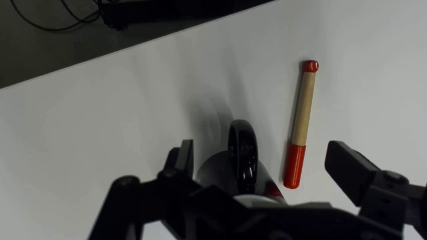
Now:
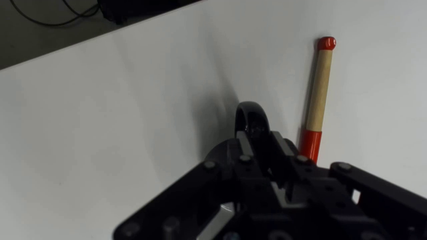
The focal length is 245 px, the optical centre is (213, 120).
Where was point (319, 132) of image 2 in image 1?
[303, 146]
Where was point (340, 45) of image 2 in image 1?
[323, 67]
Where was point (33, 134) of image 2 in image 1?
[40, 142]
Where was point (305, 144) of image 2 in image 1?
[290, 156]
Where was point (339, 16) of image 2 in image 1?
[322, 41]
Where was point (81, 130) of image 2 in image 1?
[85, 139]
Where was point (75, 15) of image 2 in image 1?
[76, 20]
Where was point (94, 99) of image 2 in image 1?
[98, 111]
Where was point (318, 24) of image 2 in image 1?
[303, 48]
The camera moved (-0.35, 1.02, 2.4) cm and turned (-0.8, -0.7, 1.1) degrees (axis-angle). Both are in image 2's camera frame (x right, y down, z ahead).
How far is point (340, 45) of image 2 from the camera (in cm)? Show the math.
Match in image 1: (323, 67)
Lens distortion: small
With the camera's turn undone = (323, 67) rotated by (0.8, 0.7, -1.1) degrees = (326, 61)
Shift in y = 61 - 45 = 16 px
Pixels from centre = 61 - 120 = -59 px
Depth = (focal length * move down - pixels from centre * move ahead) / shift = (245 * 1.02 - (-59) * 2.4) / 16 = (249.9 - (-141.6)) / 16 = 391.5 / 16 = 24.5 cm
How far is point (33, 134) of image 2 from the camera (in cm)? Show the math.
Match in image 1: (40, 142)
Lens distortion: small
With the camera's turn undone = (40, 142) rotated by (0.8, 0.7, -1.1) degrees = (45, 142)
Shift in x = 45 - 33 = 12 px
Pixels from centre = 45 - 213 = -168 px
Depth = (focal length * move right - pixels from centre * move ahead) / shift = (245 * (-0.35) - (-168) * 2.4) / 12 = (-85.75 - (-403.2)) / 12 = 317.45 / 12 = 26.5 cm
